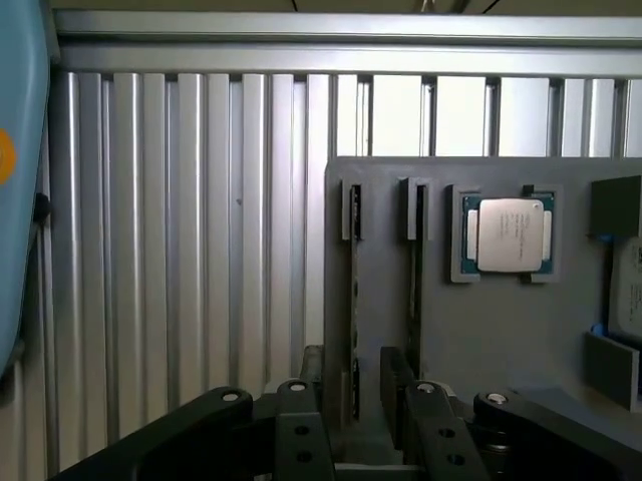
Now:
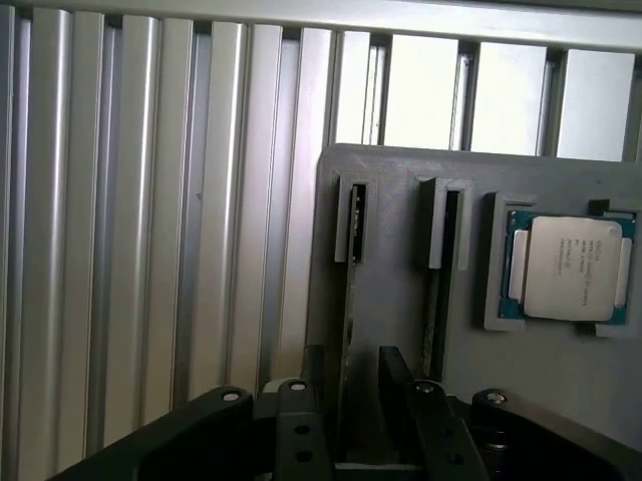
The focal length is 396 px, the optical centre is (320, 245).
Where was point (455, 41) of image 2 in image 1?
[419, 76]
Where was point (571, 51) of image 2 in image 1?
[503, 79]
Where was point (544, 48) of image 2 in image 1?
[483, 78]
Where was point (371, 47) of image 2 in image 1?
[359, 84]
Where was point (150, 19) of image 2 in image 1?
[197, 75]
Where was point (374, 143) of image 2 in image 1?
[365, 154]
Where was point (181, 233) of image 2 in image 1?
[228, 230]
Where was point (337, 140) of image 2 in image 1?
[338, 154]
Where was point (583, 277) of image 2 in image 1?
[518, 240]
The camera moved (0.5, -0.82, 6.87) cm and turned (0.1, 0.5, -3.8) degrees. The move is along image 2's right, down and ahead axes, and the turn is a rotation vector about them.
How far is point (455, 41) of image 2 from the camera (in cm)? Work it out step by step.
Match in image 1: (419, 76)
Lens distortion: small
Without the rotation = (419, 76) rotated by (-0.1, -0.5, 3.8) degrees = (426, 84)
Disparity in y = 84 - 41 = 43 px
Pixels from centre = 84 - 245 = -161 px
Depth = (focal length * move down - pixels from centre * move ahead) / disparity = (396 * (-0.82) - (-161) * 6.87) / 43 = (-324.72 - (-1106.07)) / 43 = 781.35 / 43 = 18.2 cm
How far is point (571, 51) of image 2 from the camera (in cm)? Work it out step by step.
Match in image 1: (503, 79)
Lens distortion: small
Without the rotation = (503, 79) rotated by (-0.1, -0.5, 3.8) degrees = (509, 93)
Disparity in x = 509 - 571 = -62 px
Pixels from centre = 509 - 320 = 189 px
Depth = (focal length * move right - pixels from centre * move ahead) / disparity = (396 * 0.5 - 189 * 6.87) / (-62) = (198 - 1298.43) / (-62) = -1100.43 / (-62) = 17.7 cm
